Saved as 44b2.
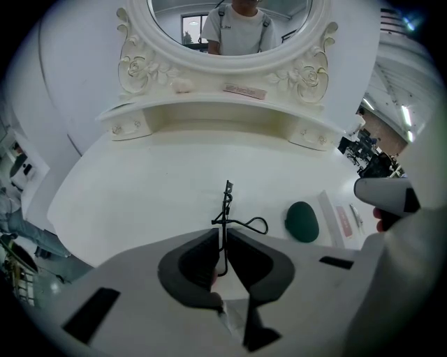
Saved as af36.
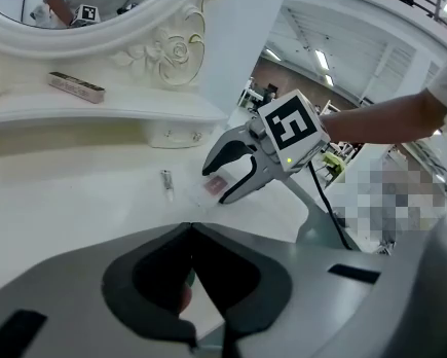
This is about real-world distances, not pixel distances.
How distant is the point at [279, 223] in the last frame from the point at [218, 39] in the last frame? approx 18.7 in
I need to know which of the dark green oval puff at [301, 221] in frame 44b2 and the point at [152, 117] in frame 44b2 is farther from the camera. I'd go with the point at [152, 117] in frame 44b2.
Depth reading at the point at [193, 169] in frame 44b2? Around 6.8 in.
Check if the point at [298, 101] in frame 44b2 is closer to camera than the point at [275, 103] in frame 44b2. no
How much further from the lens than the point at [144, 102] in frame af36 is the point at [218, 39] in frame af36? That's about 3.6 in.
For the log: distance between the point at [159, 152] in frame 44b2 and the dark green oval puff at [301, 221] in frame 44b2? roughly 10.6 in
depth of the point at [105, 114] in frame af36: I'd estimate 6.6 in.
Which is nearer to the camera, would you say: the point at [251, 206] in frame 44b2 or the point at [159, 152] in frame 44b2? The point at [251, 206] in frame 44b2 sits closer.
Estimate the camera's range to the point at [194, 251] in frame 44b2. The point at [194, 251] in frame 44b2 sits about 2.4 in away.
